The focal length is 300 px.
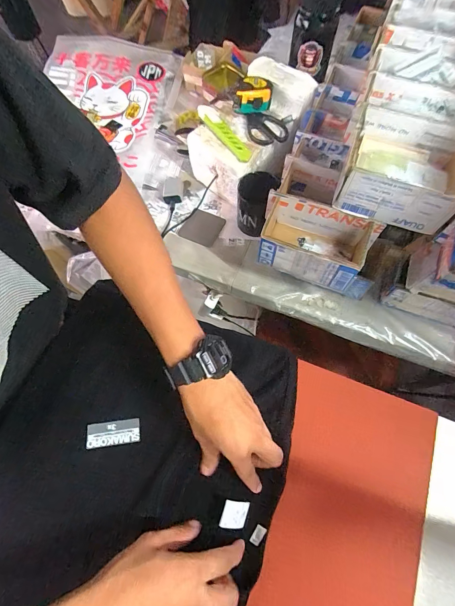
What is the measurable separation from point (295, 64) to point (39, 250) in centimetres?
60.9

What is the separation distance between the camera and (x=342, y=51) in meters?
0.649

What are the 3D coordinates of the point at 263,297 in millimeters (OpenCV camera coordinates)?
(71, -10, 589)

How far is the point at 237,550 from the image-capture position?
0.302m

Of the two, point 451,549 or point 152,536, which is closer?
point 152,536

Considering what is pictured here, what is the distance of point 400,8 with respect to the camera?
20.32 inches

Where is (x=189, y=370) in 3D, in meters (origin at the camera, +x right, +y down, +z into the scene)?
(-0.036, 0.066, 0.291)

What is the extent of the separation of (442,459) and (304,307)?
300 millimetres

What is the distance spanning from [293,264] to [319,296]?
5.15 inches

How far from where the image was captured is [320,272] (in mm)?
469

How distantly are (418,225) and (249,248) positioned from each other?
294 mm

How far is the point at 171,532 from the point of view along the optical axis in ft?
0.978

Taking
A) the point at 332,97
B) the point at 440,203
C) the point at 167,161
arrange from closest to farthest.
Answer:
1. the point at 440,203
2. the point at 332,97
3. the point at 167,161

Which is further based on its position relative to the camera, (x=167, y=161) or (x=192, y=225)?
(x=167, y=161)

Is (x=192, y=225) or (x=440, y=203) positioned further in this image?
(x=192, y=225)

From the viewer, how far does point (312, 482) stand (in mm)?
352

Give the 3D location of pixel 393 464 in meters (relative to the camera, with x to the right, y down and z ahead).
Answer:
(0.199, 0.192, 0.357)

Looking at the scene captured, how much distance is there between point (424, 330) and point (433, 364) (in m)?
0.064

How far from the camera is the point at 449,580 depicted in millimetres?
327

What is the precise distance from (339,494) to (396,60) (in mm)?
635

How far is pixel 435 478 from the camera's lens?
0.372m

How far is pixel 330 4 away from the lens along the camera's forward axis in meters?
0.543

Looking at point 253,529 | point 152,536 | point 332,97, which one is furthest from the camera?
point 332,97
